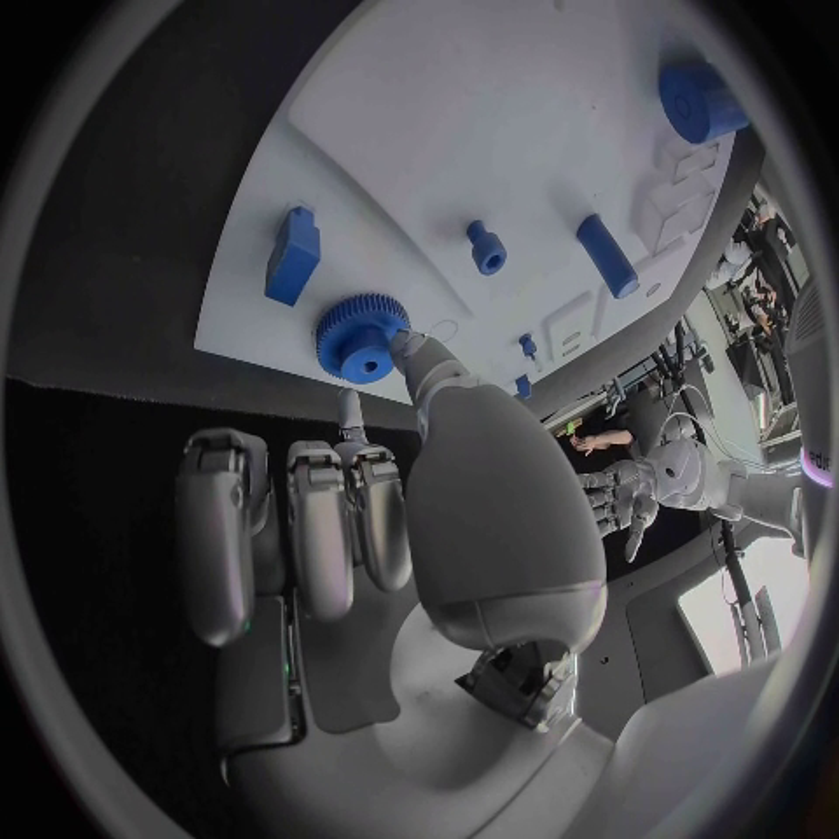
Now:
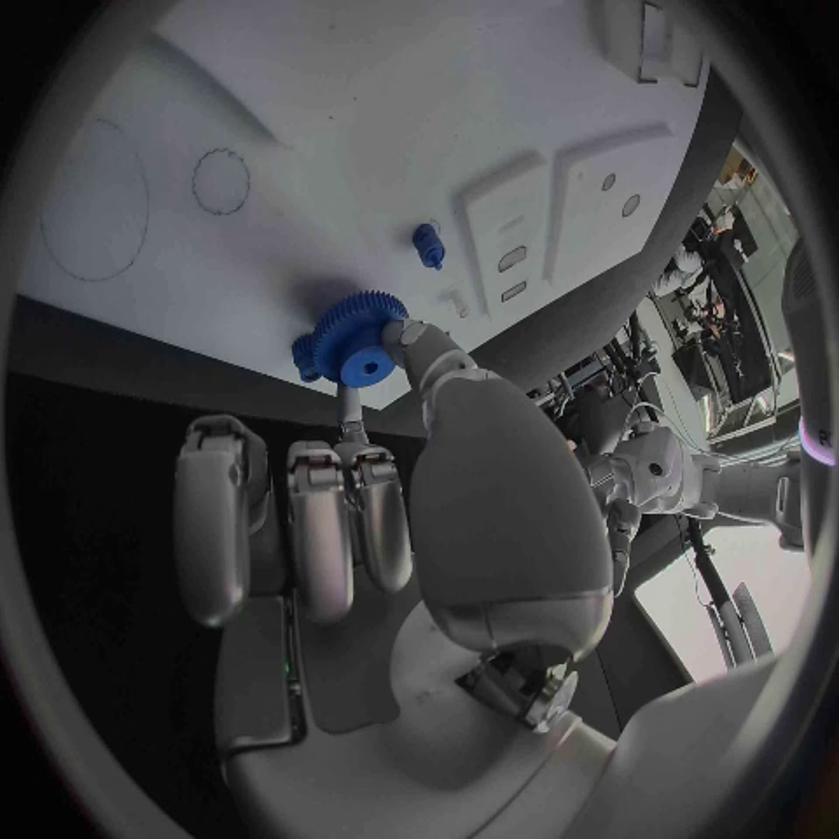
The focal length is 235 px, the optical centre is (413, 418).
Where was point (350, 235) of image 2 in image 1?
[491, 345]
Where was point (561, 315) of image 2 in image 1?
[606, 347]
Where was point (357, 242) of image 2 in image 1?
[493, 346]
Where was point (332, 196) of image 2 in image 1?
[489, 333]
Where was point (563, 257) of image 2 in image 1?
[605, 325]
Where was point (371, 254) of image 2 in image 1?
[497, 350]
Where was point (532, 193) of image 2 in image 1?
[585, 309]
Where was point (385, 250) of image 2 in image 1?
[504, 347]
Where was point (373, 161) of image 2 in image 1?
[511, 319]
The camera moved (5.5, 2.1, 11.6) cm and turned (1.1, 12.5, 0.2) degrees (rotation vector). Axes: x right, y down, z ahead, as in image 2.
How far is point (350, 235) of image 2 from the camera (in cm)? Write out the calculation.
Same point in image 1: (491, 345)
Lens distortion: too large to triangulate
Depth by eye ≈ 9.8 cm
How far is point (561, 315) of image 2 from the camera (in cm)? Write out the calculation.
Same point in image 1: (606, 347)
Lens distortion: too large to triangulate
Depth by eye ≈ 28.2 cm
